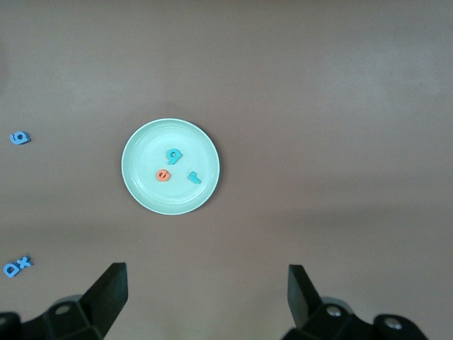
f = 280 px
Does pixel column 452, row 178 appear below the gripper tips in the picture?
No.
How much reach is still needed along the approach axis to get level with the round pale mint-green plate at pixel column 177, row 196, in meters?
For the fingertips to be even with the round pale mint-green plate at pixel column 177, row 196, the arm must advance 0.421 meters.
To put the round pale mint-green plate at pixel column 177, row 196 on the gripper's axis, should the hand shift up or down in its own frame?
To aim directly at the round pale mint-green plate at pixel column 177, row 196, the end effector must shift, in its own frame, down.
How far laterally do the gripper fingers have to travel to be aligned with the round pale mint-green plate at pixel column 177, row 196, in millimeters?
Centering the tool tip on the round pale mint-green plate at pixel column 177, row 196 calls for a sideways translation of 94 millimeters to the left.
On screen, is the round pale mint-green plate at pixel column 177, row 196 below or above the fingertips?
The round pale mint-green plate at pixel column 177, row 196 appears above the fingertips in the photo.
